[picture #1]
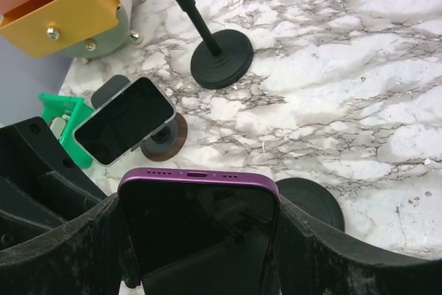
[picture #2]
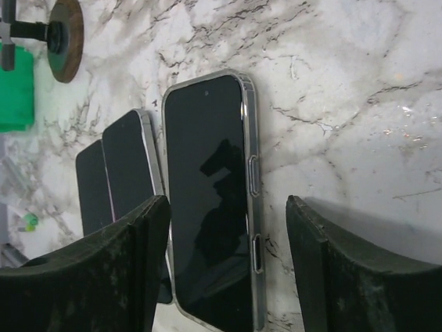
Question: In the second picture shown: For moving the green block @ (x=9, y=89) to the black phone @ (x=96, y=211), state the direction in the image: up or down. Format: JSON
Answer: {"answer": "down"}

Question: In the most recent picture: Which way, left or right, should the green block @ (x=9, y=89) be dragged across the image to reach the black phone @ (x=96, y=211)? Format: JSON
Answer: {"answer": "right"}

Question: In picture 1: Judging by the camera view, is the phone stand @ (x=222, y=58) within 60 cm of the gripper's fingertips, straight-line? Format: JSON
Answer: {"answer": true}

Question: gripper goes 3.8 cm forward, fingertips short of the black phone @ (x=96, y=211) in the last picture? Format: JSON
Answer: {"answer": true}

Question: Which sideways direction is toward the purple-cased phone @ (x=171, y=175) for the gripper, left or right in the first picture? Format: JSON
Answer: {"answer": "left"}

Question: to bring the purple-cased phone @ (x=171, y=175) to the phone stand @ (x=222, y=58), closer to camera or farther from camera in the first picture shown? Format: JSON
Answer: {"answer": "farther"}

